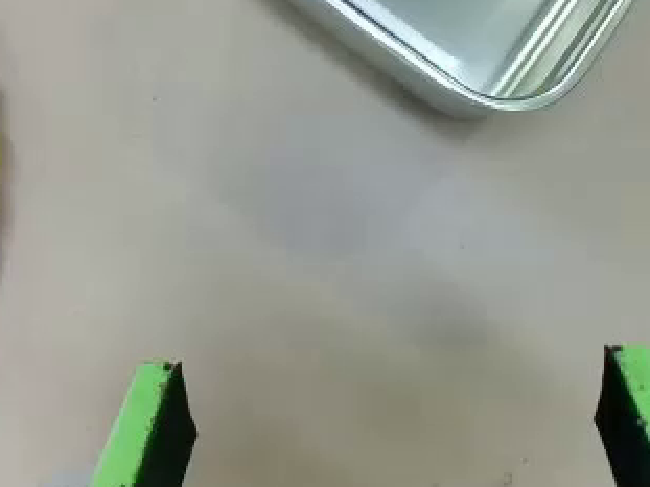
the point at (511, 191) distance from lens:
25.6 cm
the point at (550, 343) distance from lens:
25.6 cm
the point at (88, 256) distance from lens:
24.5 cm
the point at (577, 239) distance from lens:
25.7 cm
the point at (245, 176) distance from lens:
24.9 cm
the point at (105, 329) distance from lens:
24.4 cm
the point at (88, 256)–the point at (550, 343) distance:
16.1 cm
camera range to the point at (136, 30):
24.7 cm
